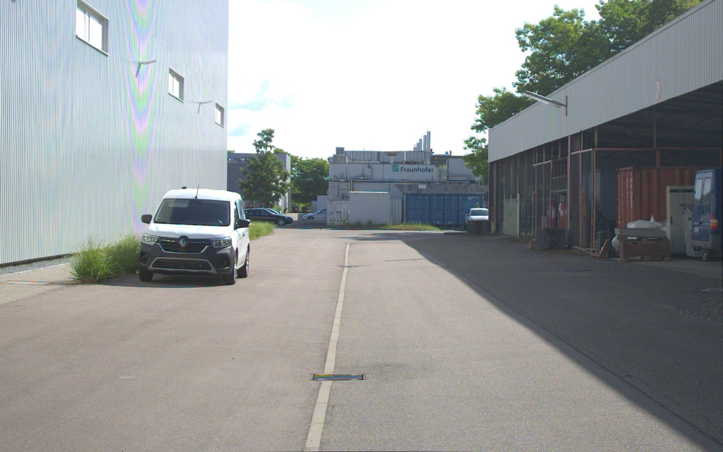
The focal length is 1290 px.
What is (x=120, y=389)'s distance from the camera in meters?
10.8

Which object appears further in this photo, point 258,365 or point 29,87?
point 29,87

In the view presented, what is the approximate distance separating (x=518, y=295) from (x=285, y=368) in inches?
380

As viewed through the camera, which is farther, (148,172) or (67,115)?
(148,172)

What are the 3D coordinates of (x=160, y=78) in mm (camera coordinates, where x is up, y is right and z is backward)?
(4804, -6753, -43770)

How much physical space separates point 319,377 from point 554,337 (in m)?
3.78

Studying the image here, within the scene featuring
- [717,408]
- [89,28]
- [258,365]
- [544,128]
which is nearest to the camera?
[717,408]

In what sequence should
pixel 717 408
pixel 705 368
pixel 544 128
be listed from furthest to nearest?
pixel 544 128, pixel 705 368, pixel 717 408

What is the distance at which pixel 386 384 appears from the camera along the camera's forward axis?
38.1ft

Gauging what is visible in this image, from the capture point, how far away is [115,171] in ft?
119

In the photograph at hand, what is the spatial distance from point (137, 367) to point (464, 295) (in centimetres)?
1064

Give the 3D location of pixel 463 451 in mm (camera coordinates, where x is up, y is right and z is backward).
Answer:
(-1454, 668, -8229)

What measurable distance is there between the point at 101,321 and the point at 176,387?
540 centimetres

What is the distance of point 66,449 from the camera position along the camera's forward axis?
8.13 m

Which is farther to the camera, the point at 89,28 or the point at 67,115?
the point at 89,28

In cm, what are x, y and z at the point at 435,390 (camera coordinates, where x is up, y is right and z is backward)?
(-143, 65, -1106)

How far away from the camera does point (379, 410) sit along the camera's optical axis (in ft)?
33.0

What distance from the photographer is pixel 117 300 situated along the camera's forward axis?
19497 millimetres

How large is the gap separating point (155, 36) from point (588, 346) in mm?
31094

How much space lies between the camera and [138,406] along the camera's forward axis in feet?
32.5

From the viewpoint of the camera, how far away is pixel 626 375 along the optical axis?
37.4 feet

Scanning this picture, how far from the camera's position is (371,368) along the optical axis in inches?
502

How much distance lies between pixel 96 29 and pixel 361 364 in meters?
23.1
